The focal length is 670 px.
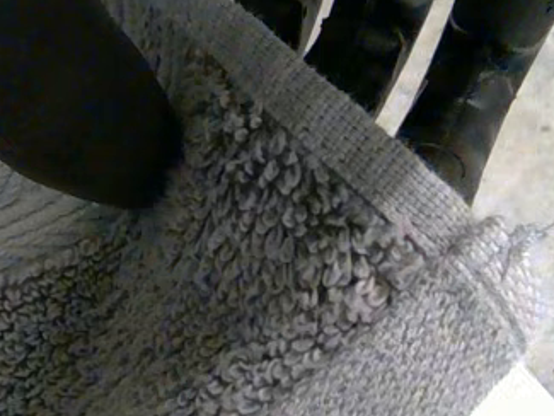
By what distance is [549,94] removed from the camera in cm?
55.4

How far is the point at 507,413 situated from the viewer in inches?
20.78

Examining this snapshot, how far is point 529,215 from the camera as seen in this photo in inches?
22.66

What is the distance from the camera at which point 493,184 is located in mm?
583

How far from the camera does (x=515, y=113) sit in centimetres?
56.7
